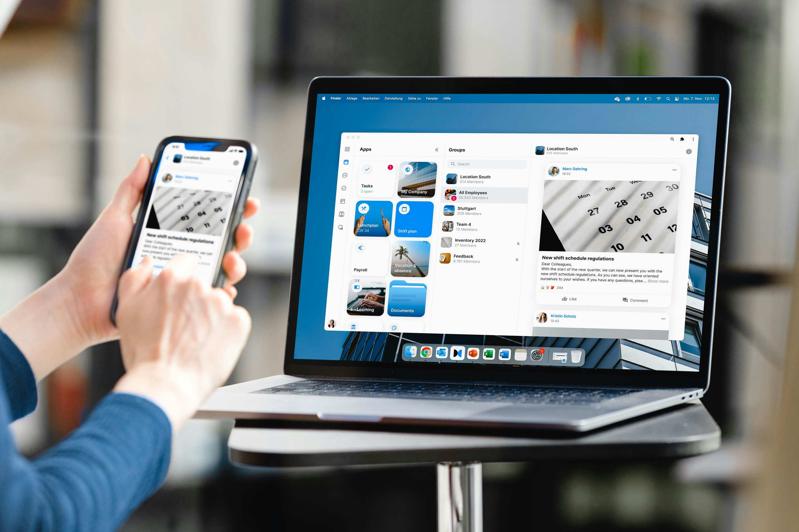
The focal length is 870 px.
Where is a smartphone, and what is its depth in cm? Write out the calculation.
Pixel: (192, 203)
Endpoints: (114, 321), (228, 140)
Size in pixels = sqrt((228 - 114)^2 + (321 - 140)^2) = 214 px
Physical size ≈ 16.1 cm
Depth = focal length * physical size / size in pixels = 870 * 16.1 / 214 = 65.5 cm
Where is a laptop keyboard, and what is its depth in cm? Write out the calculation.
Pixel: (450, 392)
Endpoints: (252, 392), (633, 392)
Size in pixels = 633 - 252 = 381 px
Physical size ≈ 26.6 cm
Depth = focal length * physical size / size in pixels = 870 * 26.6 / 381 = 60.7 cm
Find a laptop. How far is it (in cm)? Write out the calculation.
Pixel: (501, 253)
Endpoints: (201, 408), (721, 189)
Size in pixels = sqrt((721 - 201)^2 + (408 - 189)^2) = 564 px
Physical size ≈ 41.8 cm
Depth = focal length * physical size / size in pixels = 870 * 41.8 / 564 = 64.5 cm
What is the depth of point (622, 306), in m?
0.621
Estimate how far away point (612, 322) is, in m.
0.622
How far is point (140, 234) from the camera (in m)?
0.651
